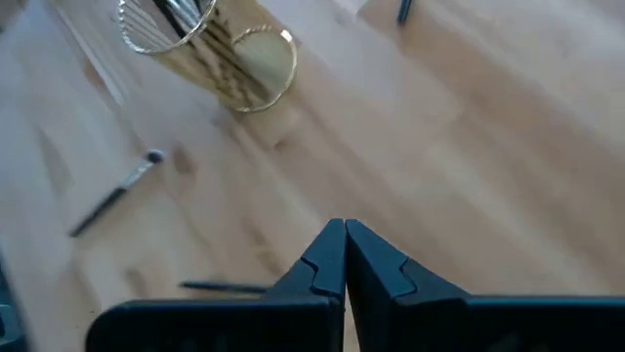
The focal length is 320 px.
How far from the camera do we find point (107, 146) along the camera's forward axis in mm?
330

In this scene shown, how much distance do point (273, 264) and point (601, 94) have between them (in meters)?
0.243

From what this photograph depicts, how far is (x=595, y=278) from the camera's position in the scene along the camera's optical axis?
0.585 ft

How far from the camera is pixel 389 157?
9.02 inches

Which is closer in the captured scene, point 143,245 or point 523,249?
point 523,249

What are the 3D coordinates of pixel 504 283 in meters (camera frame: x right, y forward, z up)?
(0.113, 0.193, -0.065)

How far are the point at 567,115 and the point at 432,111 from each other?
8.0 cm

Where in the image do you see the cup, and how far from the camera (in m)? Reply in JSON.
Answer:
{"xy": [220, 49], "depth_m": 0.205}

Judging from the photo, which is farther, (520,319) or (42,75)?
(42,75)

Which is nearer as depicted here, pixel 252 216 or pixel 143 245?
pixel 252 216

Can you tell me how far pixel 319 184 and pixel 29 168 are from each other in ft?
1.188

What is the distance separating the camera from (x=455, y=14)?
0.750 ft

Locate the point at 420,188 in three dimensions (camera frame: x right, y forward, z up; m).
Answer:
(0.070, 0.218, -0.008)

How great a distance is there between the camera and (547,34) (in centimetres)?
20.6

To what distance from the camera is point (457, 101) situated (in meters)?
0.219

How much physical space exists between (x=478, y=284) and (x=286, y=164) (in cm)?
15.8

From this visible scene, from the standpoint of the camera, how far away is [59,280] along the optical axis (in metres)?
0.324

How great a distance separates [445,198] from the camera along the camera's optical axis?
21.2cm
